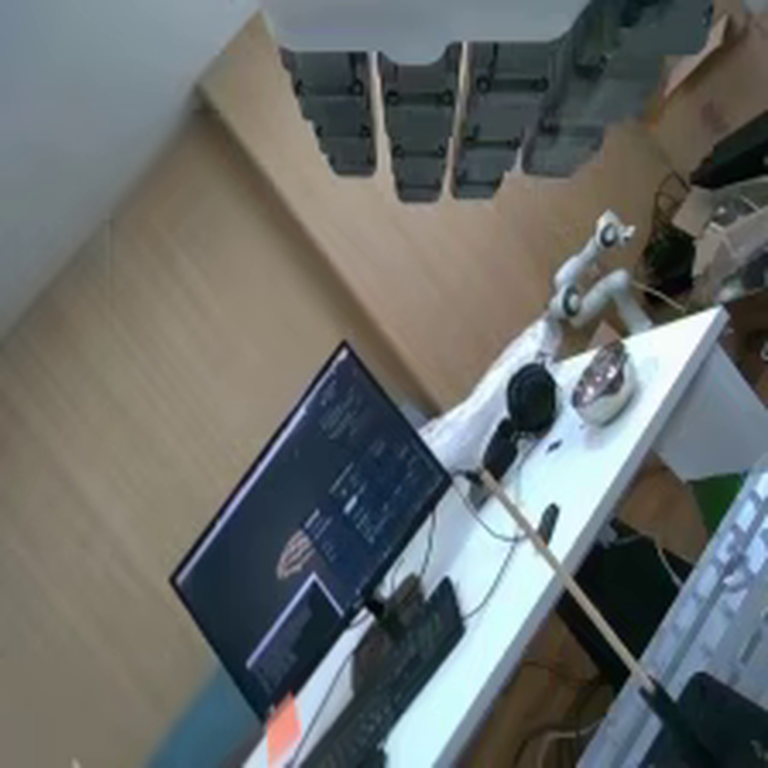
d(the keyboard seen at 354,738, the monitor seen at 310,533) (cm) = 31.0
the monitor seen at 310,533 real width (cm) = 32.7
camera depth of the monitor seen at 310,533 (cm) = 97.8
